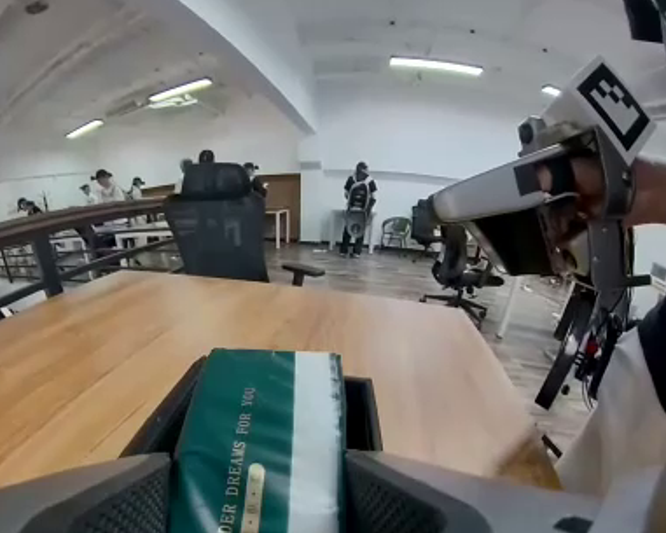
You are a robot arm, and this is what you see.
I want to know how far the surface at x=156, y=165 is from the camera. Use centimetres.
491.0
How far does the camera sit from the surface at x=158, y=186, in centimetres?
504.4
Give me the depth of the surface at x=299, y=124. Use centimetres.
413.8
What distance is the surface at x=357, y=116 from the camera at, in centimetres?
474.0
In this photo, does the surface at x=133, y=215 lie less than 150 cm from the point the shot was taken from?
yes
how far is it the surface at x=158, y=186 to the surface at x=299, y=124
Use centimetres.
339.5
